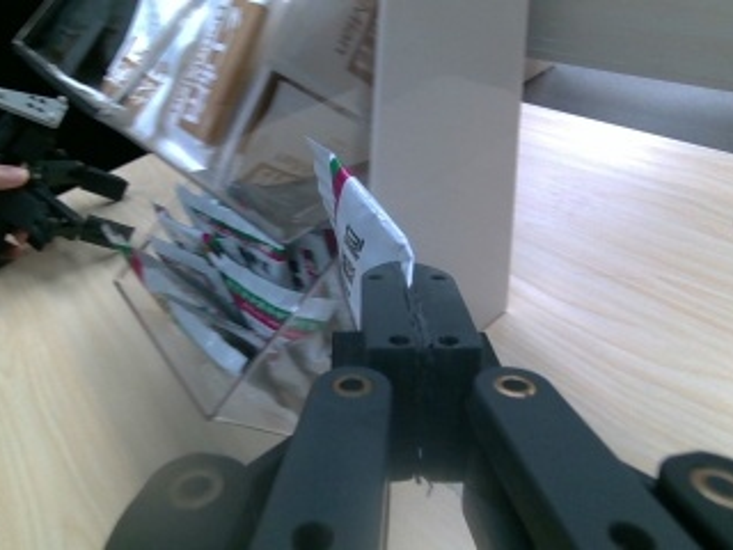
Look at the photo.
1. Let me know the depth of the sachet near (367, 237). (in centimeters) Answer in JSON.
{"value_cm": 12.8}
2. Let me know the depth of the spot at pixel (248, 30). (in centimeters) Answer in JSON.
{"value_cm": 14.7}
3. Let me know the depth of the spot at pixel (466, 152). (in centimeters) Answer in JSON.
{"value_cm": 22.1}
4. Let me know the depth of the spot at pixel (156, 335). (in centimeters) Answer in JSON.
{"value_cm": 35.2}
5. Let me know the depth of the spot at pixel (670, 331). (in centimeters) Answer in JSON.
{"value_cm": 29.3}
6. Let me know the depth of the spot at pixel (509, 33). (in centimeters) Answer in JSON.
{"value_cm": 20.7}
7. Let me know the depth of the spot at pixel (615, 60). (in centimeters) Answer in JSON.
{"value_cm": 211.6}
8. How far away does the spot at pixel (555, 179) sit from the point where this was shot? (in centimeters) Answer in JSON.
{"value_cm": 42.3}
